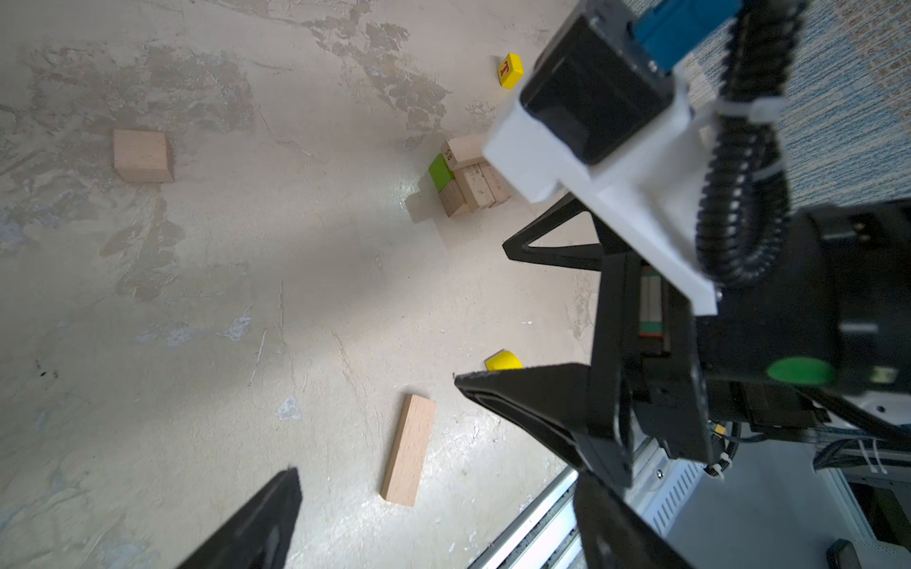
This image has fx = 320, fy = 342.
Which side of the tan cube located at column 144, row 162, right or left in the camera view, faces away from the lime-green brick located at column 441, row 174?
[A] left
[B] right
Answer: [A] left
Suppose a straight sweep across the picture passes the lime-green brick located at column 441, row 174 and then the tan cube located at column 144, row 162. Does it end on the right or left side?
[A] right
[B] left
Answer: [B] left
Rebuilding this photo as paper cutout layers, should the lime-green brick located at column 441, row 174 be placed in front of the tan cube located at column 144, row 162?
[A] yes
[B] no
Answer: [B] no
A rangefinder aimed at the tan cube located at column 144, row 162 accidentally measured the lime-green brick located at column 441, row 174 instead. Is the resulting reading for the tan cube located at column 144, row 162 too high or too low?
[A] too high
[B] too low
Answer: [A] too high
